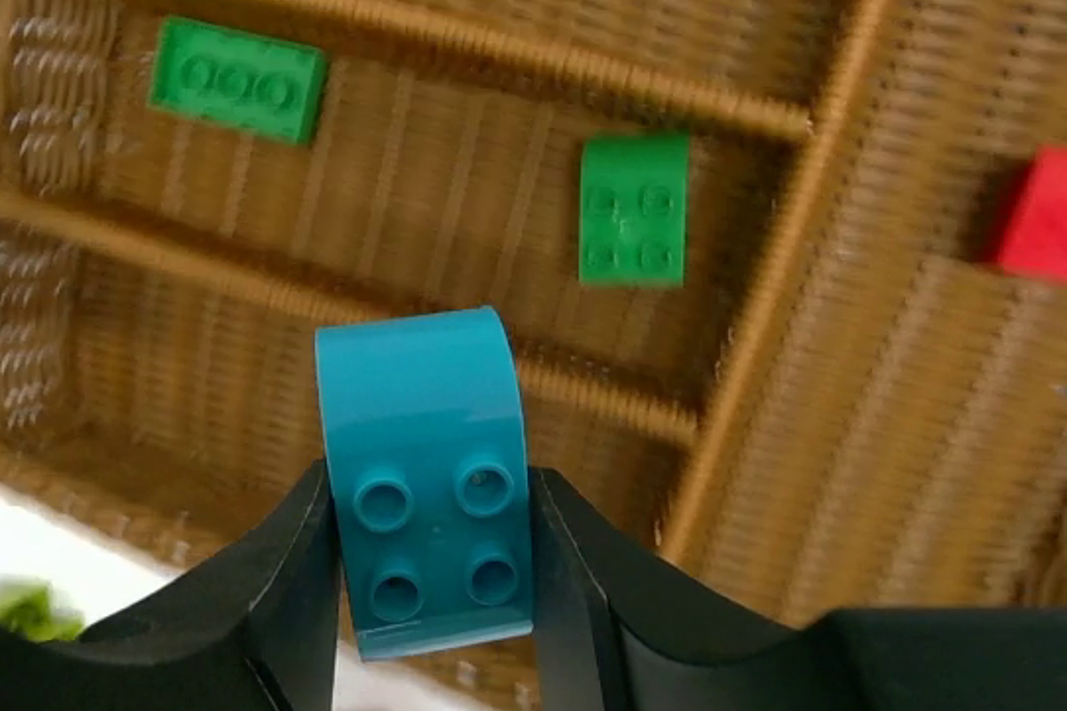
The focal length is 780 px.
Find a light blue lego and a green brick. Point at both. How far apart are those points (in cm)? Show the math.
Light blue lego: at (418, 390), depth ≈ 12.5 cm
Green brick: at (221, 75), depth ≈ 27.3 cm
Gap in the image plane ≈ 13.1 cm
Depth gap = 27.3 - 12.5 = 14.8 cm
Distance = sqrt(gap in the image plane^2 + depth gap^2) = sqrt(13.1^2 + 14.8^2) = 19.8 cm
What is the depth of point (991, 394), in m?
0.228
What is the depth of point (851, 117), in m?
0.224
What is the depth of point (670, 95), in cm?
19.8
